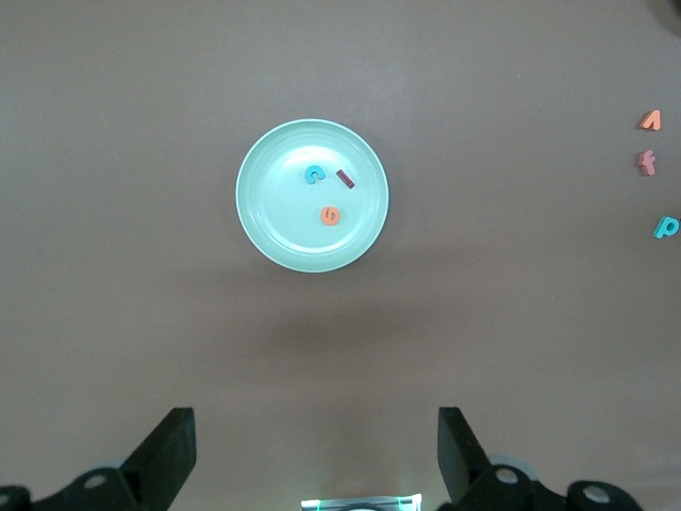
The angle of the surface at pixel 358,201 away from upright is 85°.
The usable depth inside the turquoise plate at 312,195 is 1.6 cm.
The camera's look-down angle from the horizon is 78°.
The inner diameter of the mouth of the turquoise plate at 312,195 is 18.5 cm.
